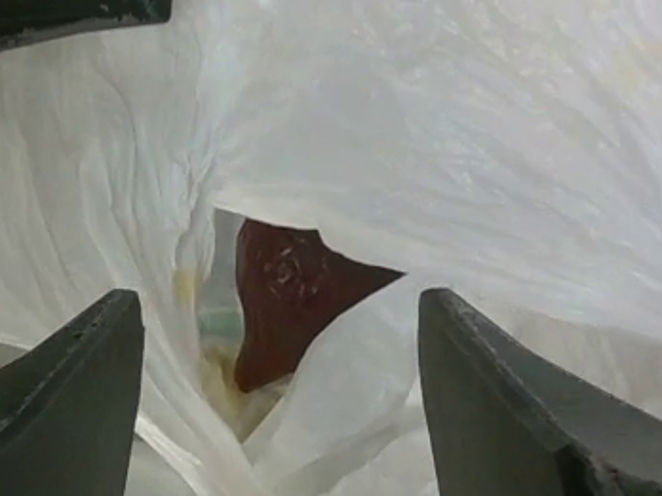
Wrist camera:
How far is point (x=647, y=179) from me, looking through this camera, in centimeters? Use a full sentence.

Point (x=647, y=179) appears at a camera distance of 17.8 cm.

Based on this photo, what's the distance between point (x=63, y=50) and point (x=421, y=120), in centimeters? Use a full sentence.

The 3D distance between point (x=63, y=50) and point (x=421, y=120) comes to 11.0 cm.

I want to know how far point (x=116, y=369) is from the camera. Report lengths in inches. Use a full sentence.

Point (x=116, y=369) sits 4.9 in from the camera.

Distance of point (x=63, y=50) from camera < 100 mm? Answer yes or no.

no

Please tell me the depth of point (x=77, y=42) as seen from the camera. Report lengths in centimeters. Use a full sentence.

In camera coordinates, point (x=77, y=42) has a depth of 23.6 cm.

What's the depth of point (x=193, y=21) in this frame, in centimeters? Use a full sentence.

The distance between the lens and point (x=193, y=21) is 22.3 cm.

